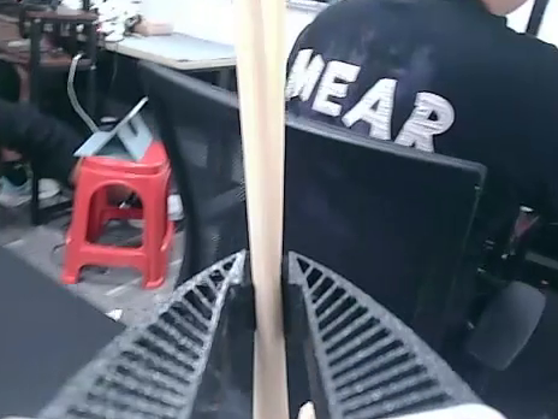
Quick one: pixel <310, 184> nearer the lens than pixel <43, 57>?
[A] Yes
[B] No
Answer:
[A] Yes
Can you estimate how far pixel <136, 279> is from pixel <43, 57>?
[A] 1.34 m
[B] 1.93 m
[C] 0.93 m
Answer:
[C] 0.93 m
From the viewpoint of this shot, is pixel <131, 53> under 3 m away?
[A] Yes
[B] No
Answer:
[A] Yes
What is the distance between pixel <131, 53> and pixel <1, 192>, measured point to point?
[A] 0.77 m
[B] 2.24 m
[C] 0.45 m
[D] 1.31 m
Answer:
[A] 0.77 m
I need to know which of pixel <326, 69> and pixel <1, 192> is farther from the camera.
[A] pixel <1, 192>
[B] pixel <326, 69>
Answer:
[A] pixel <1, 192>
